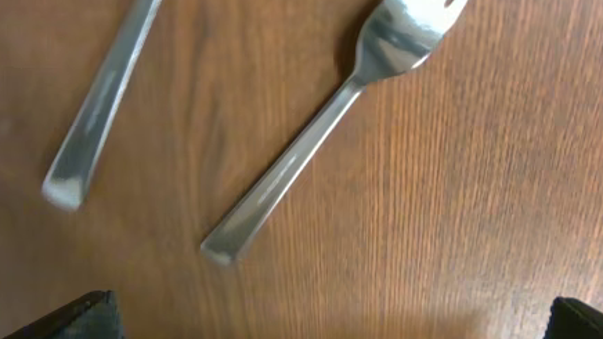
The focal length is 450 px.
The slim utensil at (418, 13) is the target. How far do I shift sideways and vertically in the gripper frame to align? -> Right by 33 millimeters, up by 49 millimeters.
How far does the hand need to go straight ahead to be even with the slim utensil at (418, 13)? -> 102 millimeters.
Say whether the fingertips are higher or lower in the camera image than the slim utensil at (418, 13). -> Lower.
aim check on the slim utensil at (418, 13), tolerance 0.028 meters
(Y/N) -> N.
